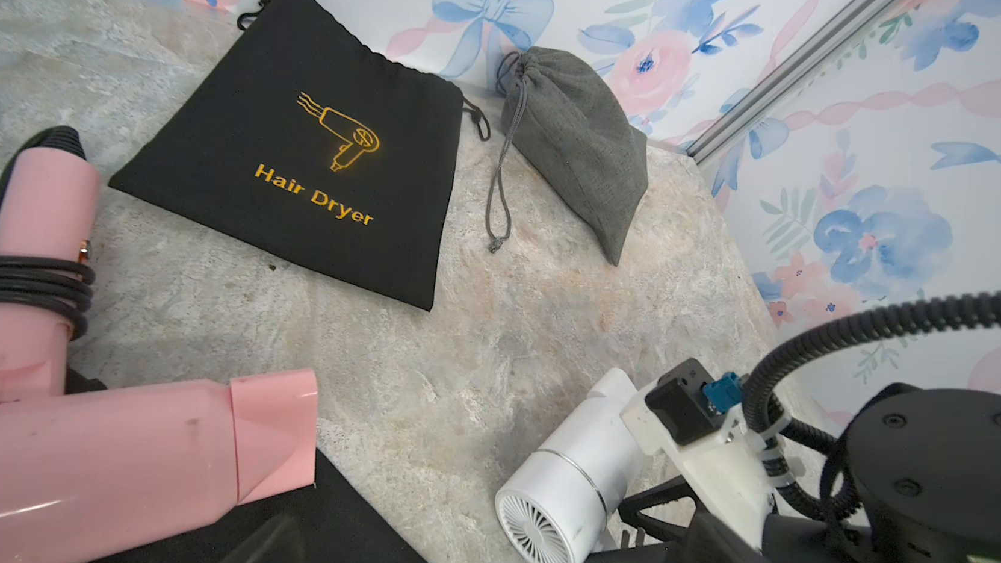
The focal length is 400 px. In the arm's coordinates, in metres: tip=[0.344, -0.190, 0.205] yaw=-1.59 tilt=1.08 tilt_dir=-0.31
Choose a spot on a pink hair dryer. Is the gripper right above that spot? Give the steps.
Pink hair dryer: at (102, 468)
Where the gripper would land: (343, 550)
Gap right in the image ≈ -0.108 m
Gap up in the image ≈ 0.024 m
Image right, in the arm's axes = (cos(yaw), sin(yaw)) = (cos(-1.59), sin(-1.59)) = (-0.019, -1.000)
Image up, in the arm's axes = (-sin(yaw), cos(yaw)) = (1.000, -0.019)
Move = gap right × image right + gap up × image up = -0.108 × (-0.019, -1.000) + 0.024 × (1.000, -0.019) = (0.026, 0.108) m
Goal = tip + move = (0.344, -0.190) + (0.026, 0.108) = (0.370, -0.082) m
Length of the move = √(0.026² + 0.108²) = 0.111 m
Lined up (within 0.02 m)? 0.111 ≥ 0.02, so no
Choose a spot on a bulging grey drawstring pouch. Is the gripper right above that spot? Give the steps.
Bulging grey drawstring pouch: at (570, 146)
Where the gripper would land: (343, 550)
Gap right in the image ≈ 0.152 m
Gap up in the image ≈ 0.341 m
Image right, in the arm's axes = (cos(yaw), sin(yaw)) = (cos(-1.59), sin(-1.59)) = (-0.019, -1.000)
Image up, in the arm's axes = (-sin(yaw), cos(yaw)) = (1.000, -0.019)
Move = gap right × image right + gap up × image up = 0.152 × (-0.019, -1.000) + 0.341 × (1.000, -0.019) = (0.338, -0.158) m
Goal = tip + move = (0.344, -0.190) + (0.338, -0.158) = (0.682, -0.348) m
Length of the move = √(0.338² + (-0.158)²) = 0.373 m
Lined up (within 0.02 m)? 0.373 ≥ 0.02, so no
